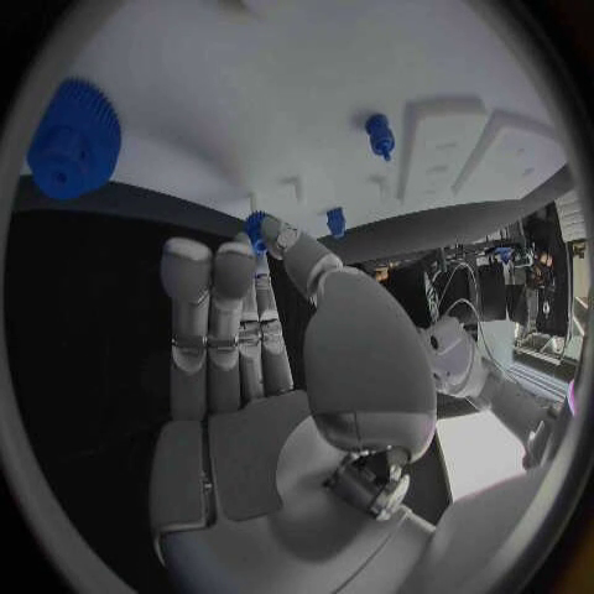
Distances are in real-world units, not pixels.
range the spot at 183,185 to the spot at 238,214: 6.7 centimeters
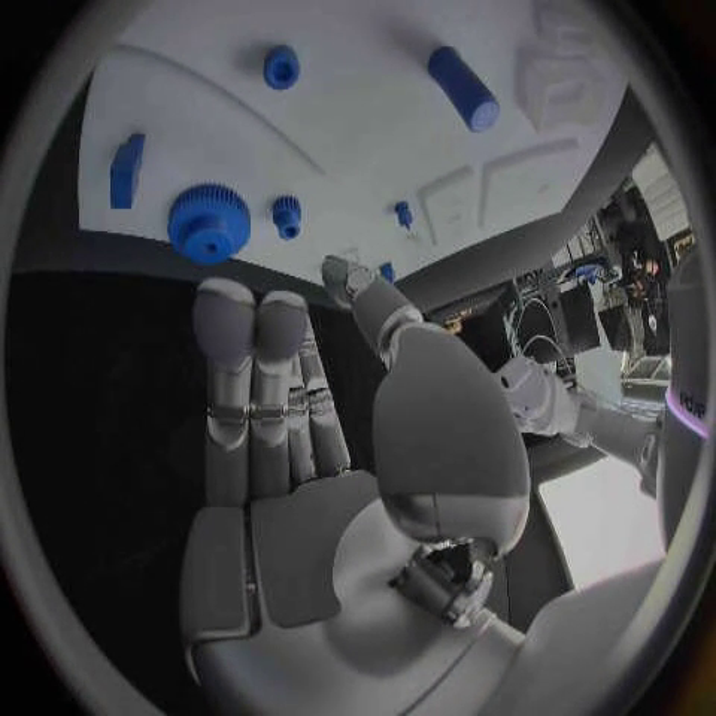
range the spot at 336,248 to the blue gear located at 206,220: 13.5 centimeters
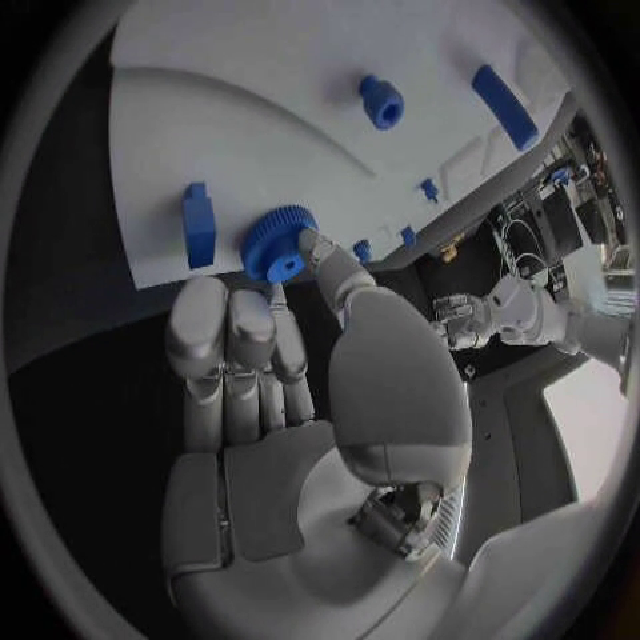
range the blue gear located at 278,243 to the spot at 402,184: 12.1 centimeters
